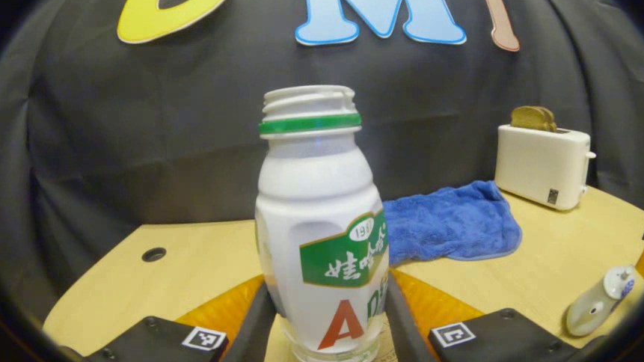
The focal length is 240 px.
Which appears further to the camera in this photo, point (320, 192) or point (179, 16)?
point (179, 16)

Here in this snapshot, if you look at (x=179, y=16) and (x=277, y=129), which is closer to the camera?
(x=277, y=129)

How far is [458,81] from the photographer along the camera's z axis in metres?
0.38

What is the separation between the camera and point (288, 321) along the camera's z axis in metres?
0.10

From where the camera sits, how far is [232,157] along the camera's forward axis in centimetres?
39.5

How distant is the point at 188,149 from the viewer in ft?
1.25

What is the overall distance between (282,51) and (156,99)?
10.12 inches

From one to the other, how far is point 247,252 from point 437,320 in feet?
1.02

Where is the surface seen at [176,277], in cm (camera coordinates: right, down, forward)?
(-20.6, 15.9, 27.0)

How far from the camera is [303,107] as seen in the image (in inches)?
3.06

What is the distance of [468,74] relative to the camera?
1.204 ft

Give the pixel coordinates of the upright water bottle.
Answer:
(320,231)

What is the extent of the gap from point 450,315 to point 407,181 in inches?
14.97

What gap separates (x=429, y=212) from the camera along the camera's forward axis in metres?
0.32

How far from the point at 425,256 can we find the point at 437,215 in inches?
3.38

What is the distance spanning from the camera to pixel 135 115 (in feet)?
1.15

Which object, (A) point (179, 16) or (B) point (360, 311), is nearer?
(B) point (360, 311)

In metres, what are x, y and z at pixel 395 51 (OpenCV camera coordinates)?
(0.133, -0.264, 0.359)
